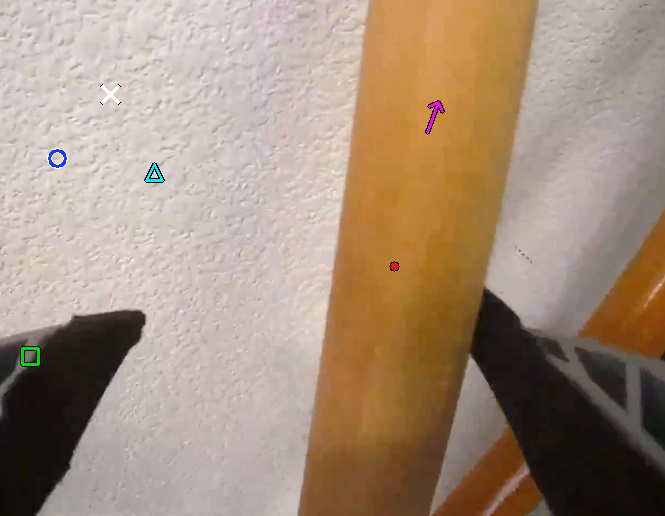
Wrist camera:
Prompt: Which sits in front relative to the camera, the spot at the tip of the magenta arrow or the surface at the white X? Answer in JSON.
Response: {"value": "spot at the tip of the magenta arrow"}

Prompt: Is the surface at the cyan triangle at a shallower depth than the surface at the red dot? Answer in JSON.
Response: {"value": false}

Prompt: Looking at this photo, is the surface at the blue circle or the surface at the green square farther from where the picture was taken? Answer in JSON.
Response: {"value": "surface at the blue circle"}

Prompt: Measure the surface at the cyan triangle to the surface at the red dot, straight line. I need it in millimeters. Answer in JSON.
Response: {"value_mm": 124}

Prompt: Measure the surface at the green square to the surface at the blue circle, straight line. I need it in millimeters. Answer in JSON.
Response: {"value_mm": 115}

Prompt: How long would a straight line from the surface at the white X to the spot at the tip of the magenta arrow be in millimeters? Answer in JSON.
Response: {"value_mm": 123}

